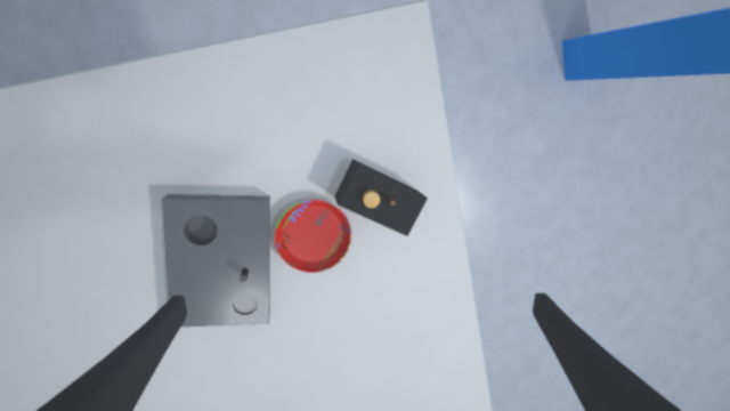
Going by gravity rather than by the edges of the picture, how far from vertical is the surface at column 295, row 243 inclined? 90 deg
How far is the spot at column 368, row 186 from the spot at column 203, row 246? 6.2 inches
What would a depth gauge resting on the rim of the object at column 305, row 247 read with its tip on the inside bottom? 0.4 inches
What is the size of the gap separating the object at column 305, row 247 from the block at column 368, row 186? 0.2 inches
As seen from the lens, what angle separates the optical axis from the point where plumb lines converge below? 17 deg
